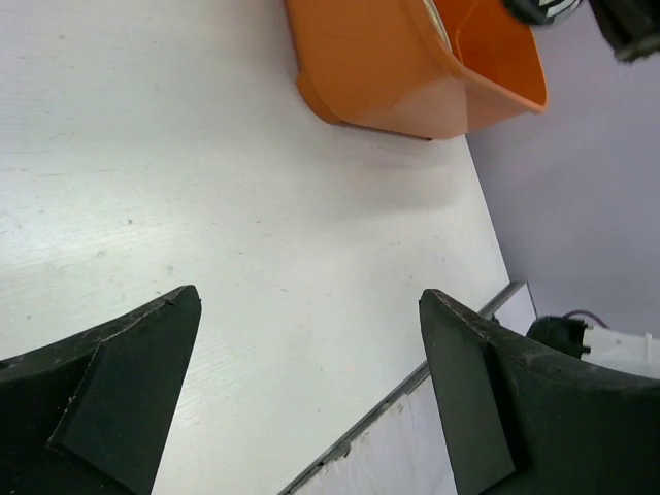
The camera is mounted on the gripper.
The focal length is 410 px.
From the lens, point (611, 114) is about 67 cm away.
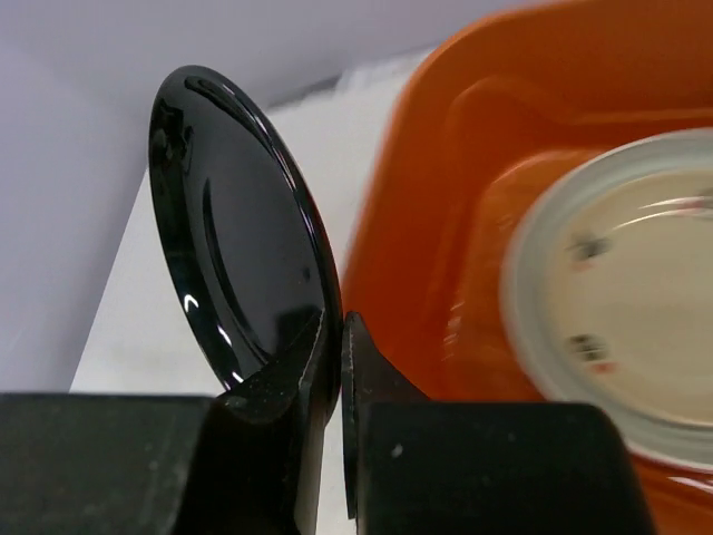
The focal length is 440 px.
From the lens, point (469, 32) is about 29 cm away.
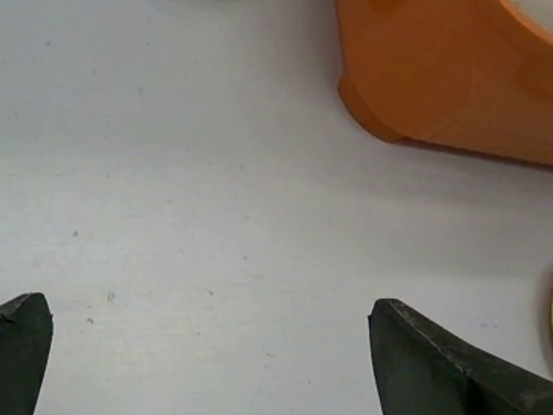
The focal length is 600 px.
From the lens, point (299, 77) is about 50 cm away.
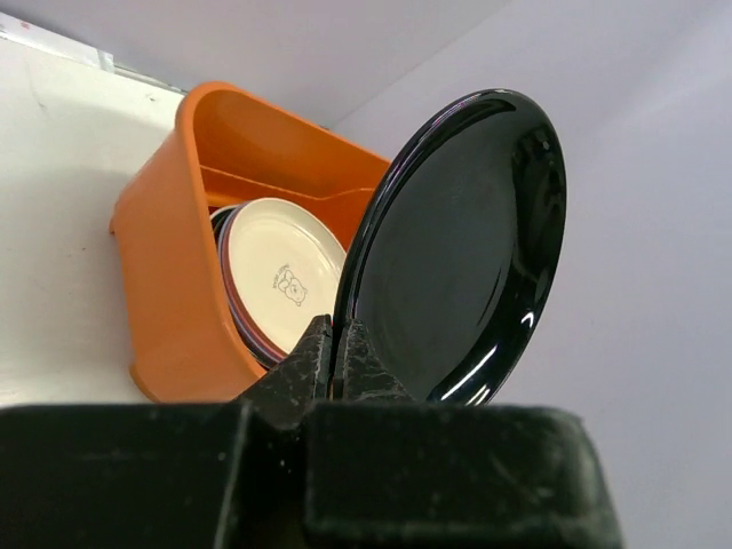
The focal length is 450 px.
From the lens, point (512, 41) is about 67 cm away.
